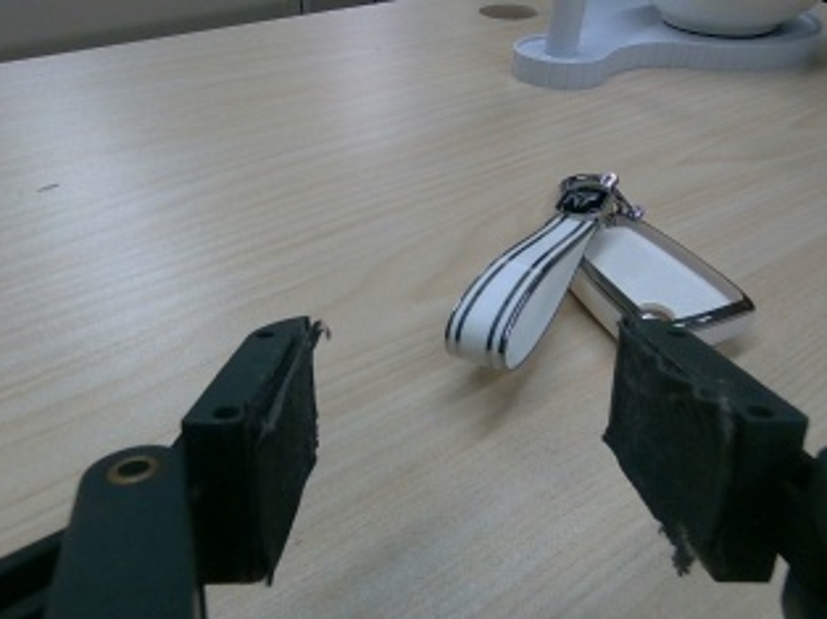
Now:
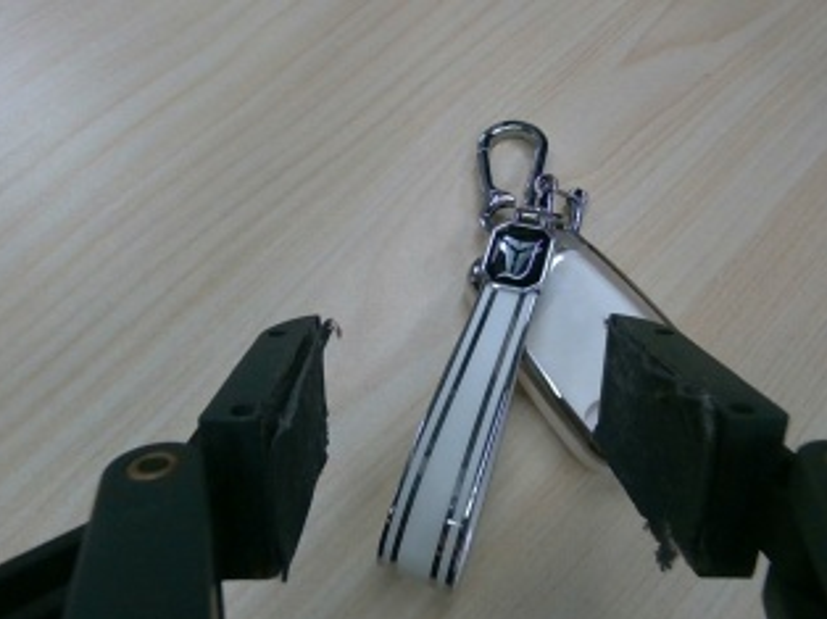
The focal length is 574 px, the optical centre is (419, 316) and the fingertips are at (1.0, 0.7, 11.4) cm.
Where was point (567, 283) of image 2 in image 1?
[624, 240]
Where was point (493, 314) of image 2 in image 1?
[560, 226]
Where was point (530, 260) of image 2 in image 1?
[592, 201]
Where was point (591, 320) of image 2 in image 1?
[642, 260]
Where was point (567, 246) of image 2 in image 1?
[625, 221]
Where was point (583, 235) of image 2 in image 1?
[641, 221]
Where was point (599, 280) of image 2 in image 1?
[653, 247]
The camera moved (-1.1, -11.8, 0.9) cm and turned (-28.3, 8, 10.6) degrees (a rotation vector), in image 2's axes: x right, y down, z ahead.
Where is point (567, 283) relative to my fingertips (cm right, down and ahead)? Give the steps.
Same point in image 1: (624, 240)
Lens distortion: small
With the camera's turn undone = (624, 240) rotated by (28.3, -8, -10.6) degrees = (523, -126)
Shift in y = -126 − 283 = -409 px
Pixels from centre = -126 − 316 = -442 px
Depth = (focal length × move down − pixels from centre × move ahead) ÷ shift = (574 × (-11.8) − (-442) × 0.9) ÷ (-409) = (-6773.2 − (-397.8)) ÷ (-409) = -6375.4 ÷ (-409) = 15.6 cm
Right of the camera = (x − centre x) × depth ÷ focal length = (567 − 419) × 15.6 ÷ 574 = 4.0 cm
Down from the camera = (y − centre y) × depth ÷ focal length = (283 − 316) × 15.6 ÷ 574 = -0.9 cm
Offset = (right, down, depth) − fingertips = (4.0, -0.9, 15.6) − (1.0, 0.7, 11.4) = (3.0, -1.6, 4.2) cm
Between the fingers? no
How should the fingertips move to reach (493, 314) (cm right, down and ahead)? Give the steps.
Same point in image 1: (560, 226)
Lens distortion: small
With the camera's turn undone = (560, 226) rotated by (28.3, -8, -10.6) degrees = (447, -136)
Shift in y = -136 − 314 = -450 px
Pixels from centre = -136 − 316 = -452 px
Depth = (focal length × move down − pixels from centre × move ahead) ÷ shift = (574 × (-11.8) − (-452) × 0.9) ÷ (-450) = (-6773.2 − (-406.8)) ÷ (-450) = -6366.4 ÷ (-450) = 14.1 cm
Right of the camera = (x − centre x) × depth ÷ focal length = (493 − 419) × 14.1 ÷ 574 = 1.8 cm
Down from the camera = (y − centre y) × depth ÷ focal length = (314 − 316) × 14.1 ÷ 574 = 0.0 cm
Offset = (right, down, depth) − fingertips = (1.8, 0.0, 14.1) − (1.0, 0.7, 11.4) = (0.8, -0.7, 2.7) cm
Between the fingers? no
